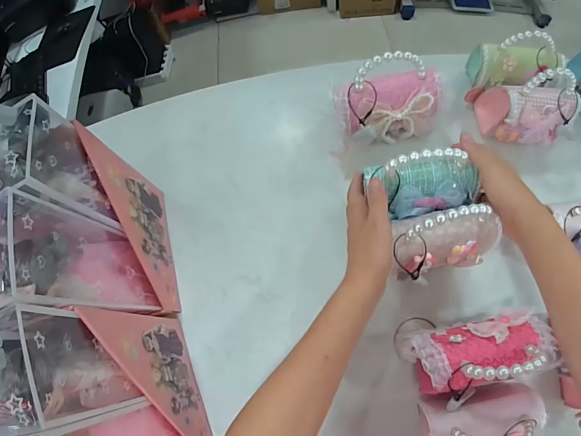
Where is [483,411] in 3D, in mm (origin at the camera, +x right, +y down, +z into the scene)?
(215, 214, 369)

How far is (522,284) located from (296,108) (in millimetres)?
427

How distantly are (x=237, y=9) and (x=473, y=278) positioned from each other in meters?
2.044

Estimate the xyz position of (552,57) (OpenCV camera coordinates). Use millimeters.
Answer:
(396, -279, 494)

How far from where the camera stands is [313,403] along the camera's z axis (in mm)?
346

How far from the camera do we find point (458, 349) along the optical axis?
0.368 meters

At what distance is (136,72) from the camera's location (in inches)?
72.93

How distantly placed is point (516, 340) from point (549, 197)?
12.16 inches

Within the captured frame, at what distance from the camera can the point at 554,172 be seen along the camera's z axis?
0.550 m

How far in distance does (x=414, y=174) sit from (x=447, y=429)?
0.976 feet

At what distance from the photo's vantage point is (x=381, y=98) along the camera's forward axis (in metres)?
0.505

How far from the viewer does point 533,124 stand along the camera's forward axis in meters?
0.496

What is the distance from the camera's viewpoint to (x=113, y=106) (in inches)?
55.36

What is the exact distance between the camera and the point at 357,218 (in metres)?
0.451

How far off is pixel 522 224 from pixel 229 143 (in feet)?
1.368

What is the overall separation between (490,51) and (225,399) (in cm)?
64.1

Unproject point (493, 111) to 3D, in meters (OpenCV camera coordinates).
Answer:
(0.300, -0.174, 0.536)

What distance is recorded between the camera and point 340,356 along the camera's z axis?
37.2 centimetres
